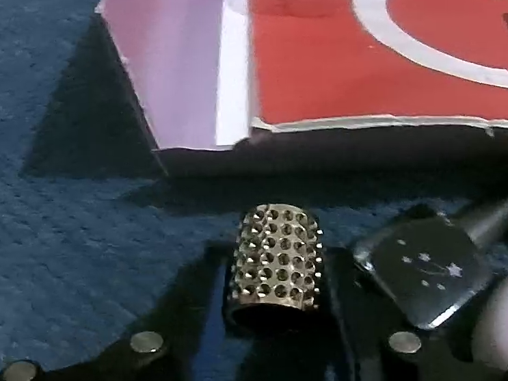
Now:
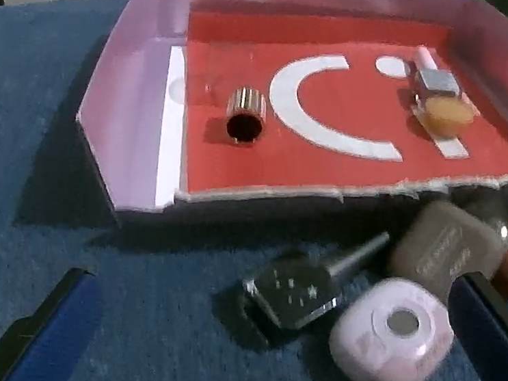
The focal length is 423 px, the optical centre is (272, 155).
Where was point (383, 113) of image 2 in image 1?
[491, 36]
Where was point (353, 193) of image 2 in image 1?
[502, 124]
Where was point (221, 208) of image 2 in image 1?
[322, 145]
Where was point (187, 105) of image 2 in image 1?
[253, 18]
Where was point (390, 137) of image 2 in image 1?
[504, 64]
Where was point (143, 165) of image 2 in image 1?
[197, 93]
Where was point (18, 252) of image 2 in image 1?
[27, 214]
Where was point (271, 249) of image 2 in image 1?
[383, 206]
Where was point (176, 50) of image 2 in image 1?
out of view
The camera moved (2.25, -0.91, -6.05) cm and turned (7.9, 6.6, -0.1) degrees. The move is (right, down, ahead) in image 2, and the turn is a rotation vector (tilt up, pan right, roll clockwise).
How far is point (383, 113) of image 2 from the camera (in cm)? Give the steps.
Match in image 1: (491, 36)
Lens distortion: too large to triangulate
Depth: about 31.0 cm
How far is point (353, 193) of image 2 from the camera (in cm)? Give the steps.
Match in image 1: (502, 124)
Lens distortion: too large to triangulate
Depth: about 18.6 cm
